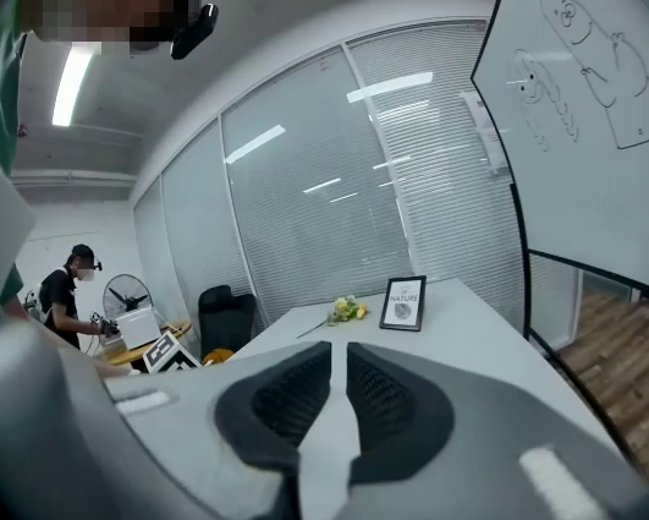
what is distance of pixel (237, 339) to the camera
~117.7 cm
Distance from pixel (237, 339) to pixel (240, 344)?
~3.9 cm
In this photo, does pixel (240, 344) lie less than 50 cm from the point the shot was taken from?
no
